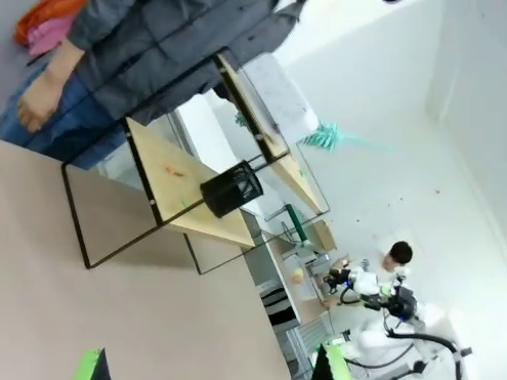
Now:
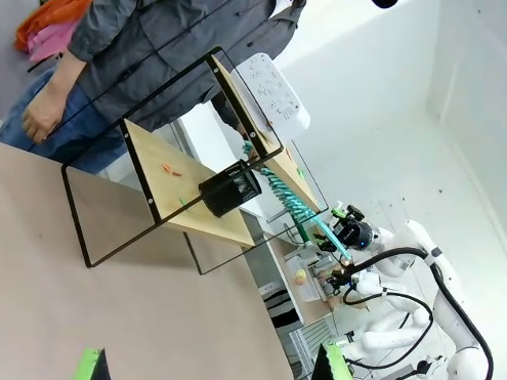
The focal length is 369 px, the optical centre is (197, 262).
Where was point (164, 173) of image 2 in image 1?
[166, 173]
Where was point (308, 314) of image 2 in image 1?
[305, 313]
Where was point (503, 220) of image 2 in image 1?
[501, 223]
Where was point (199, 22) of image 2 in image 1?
[201, 15]
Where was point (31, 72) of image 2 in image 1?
[30, 66]
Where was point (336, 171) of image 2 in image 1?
[335, 170]
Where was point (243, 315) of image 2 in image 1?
[241, 316]
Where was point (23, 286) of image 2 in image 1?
[21, 288]
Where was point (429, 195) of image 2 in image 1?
[428, 196]
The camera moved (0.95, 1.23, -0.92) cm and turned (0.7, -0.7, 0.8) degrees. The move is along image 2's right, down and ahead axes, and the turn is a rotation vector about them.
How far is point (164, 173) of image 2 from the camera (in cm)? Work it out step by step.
Match in image 1: (166, 173)
Lens distortion: small
With the camera's turn undone = (166, 173) rotated by (-0.7, 0.7, -0.8) degrees = (169, 178)
Shift in x = 169 − 164 = 5 px, too small to triangulate
Depth by eye ≈ 59.9 cm
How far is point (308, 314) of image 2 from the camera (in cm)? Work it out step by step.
Match in image 1: (305, 313)
Lens distortion: small
With the camera's turn undone = (305, 313) rotated by (-0.7, 0.7, -0.8) degrees = (311, 316)
Shift in x = 311 − 308 = 3 px, too small to triangulate
Depth by eye ≈ 199.6 cm
